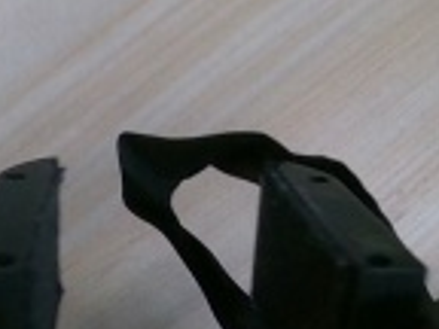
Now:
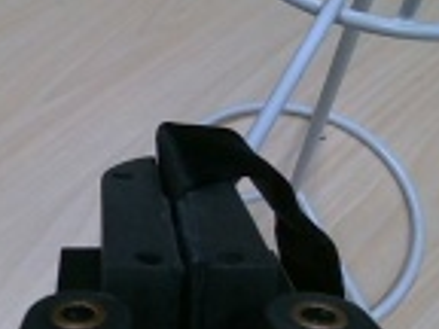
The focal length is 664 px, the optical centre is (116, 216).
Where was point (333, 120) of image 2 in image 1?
out of view
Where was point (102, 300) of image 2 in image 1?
on the gripper
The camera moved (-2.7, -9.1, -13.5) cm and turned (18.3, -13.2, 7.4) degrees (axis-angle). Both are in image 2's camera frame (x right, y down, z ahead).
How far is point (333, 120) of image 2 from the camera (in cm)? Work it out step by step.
In image 1: out of view, so can't triangulate
Estimated depth ≈ 36.5 cm
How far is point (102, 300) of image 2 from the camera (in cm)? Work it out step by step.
In image 1: it moves with the camera, so can't triangulate
Estimated depth ≈ 8.0 cm
